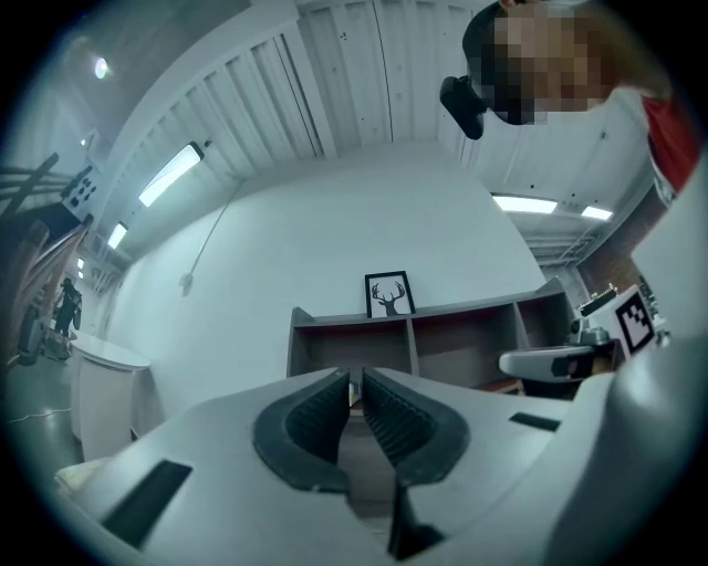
distance camera to the surface at 220,180: 1.430 m
the surface at 287,205 to the surface at 263,287 depth separation: 0.304 m
farther of the surface at 343,273 and the surface at 323,129: The surface at 323,129
the surface at 326,157 camera distance: 1.224 m
the surface at 502,230 camera distance: 0.618 m
direct distance the surface at 220,180–the surface at 287,205: 1.343 m
est. distance the surface at 323,129 to the surface at 263,287: 1.267 m
